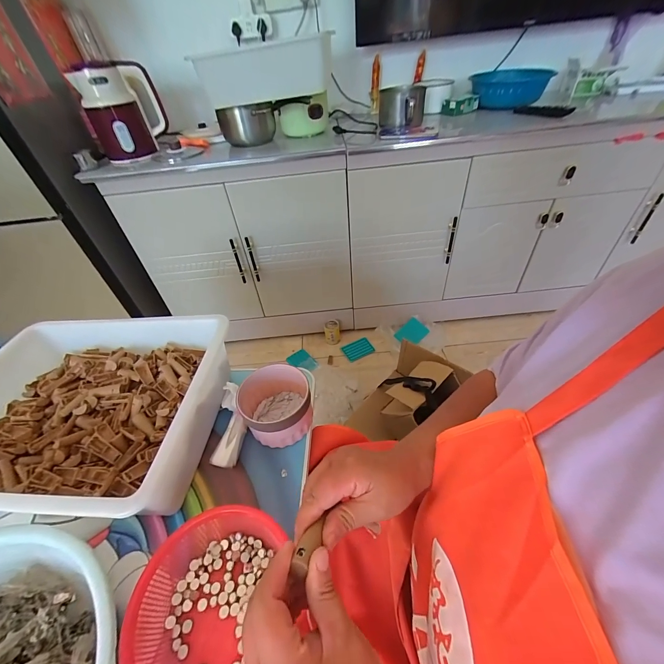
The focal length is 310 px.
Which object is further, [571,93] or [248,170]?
[571,93]

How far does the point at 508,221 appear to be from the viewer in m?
1.016

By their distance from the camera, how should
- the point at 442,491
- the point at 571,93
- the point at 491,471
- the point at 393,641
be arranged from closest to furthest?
the point at 491,471 → the point at 442,491 → the point at 393,641 → the point at 571,93

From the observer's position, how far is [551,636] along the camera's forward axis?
166mm

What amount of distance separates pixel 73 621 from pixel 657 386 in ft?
1.918

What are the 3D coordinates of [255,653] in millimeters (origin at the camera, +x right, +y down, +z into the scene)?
(-50, 208, 198)

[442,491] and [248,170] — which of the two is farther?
[248,170]

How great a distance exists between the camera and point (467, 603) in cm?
21.3

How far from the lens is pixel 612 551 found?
0.163m

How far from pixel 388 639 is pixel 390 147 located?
99.7 centimetres

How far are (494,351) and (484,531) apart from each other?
1.094 metres

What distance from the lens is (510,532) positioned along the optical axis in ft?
0.692

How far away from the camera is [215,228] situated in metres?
1.010

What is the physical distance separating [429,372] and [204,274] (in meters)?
0.847

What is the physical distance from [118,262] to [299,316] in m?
0.657

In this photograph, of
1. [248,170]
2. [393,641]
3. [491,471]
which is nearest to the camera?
[491,471]

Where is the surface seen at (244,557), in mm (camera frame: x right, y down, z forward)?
(-110, 284, 386)

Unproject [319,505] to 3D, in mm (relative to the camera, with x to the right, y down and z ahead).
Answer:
(-11, 150, 265)

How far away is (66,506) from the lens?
0.333m

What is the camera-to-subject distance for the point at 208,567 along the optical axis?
0.381 metres

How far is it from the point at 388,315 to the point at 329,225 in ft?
1.491

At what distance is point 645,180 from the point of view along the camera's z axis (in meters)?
0.910
